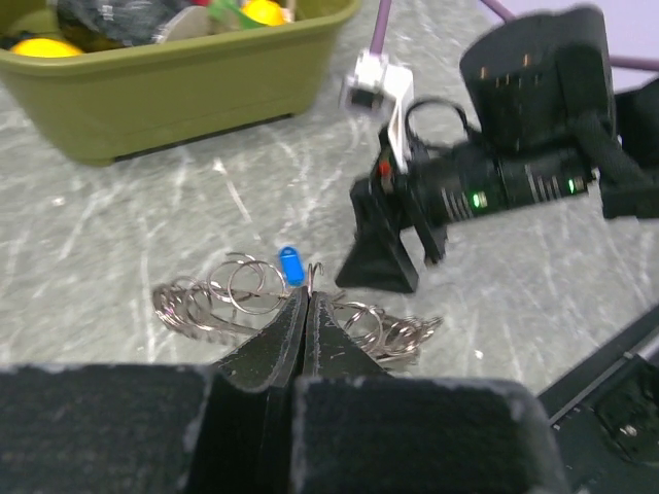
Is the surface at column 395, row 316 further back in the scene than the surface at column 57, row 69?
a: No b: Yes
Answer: b
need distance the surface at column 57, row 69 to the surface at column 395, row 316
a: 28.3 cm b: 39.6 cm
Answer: b
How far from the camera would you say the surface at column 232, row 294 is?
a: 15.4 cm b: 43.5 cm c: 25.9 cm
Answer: b
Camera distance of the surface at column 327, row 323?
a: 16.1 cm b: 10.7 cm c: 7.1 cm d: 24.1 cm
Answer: b
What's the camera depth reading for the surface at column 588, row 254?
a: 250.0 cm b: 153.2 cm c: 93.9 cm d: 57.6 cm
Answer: d
